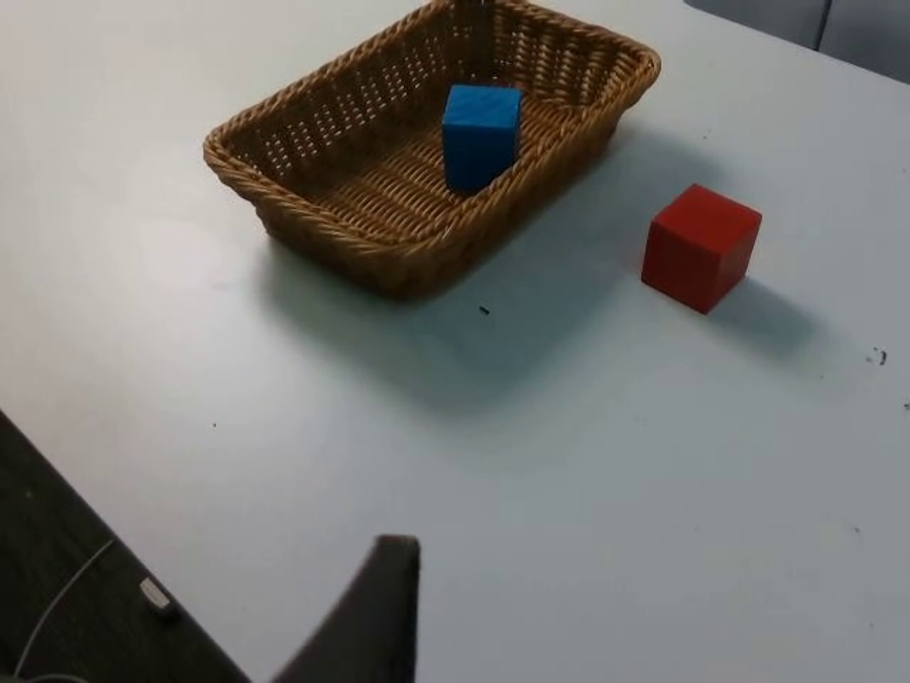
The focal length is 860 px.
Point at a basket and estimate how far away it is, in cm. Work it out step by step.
Pixel: (336, 160)
Edge pixels: (277, 237), (621, 37)
Size in the image = √((621 - 277)² + (237 - 37)²) = 398 px
Physical size ≈ 29.4 cm
Depth = focal length × physical size / size in the image = 860 × 29.4 / 398 = 63.5 cm
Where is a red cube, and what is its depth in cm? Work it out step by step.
Pixel: (703, 235)
Edge pixels: (673, 298), (724, 196)
Size in the image = √((724 - 673)² + (298 - 196)²) = 114 px
Physical size ≈ 6.9 cm
Depth = focal length × physical size / size in the image = 860 × 6.9 / 114 = 52.1 cm
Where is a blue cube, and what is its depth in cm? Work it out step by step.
Pixel: (481, 120)
Edge pixels: (443, 137), (518, 140)
Size in the image = √((518 - 443)² + (140 - 137)²) = 75 px
Physical size ≈ 5.1 cm
Depth = focal length × physical size / size in the image = 860 × 5.1 / 75 = 58.5 cm
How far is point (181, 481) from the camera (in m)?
0.472
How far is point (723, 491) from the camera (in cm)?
45.8
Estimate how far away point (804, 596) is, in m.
0.418
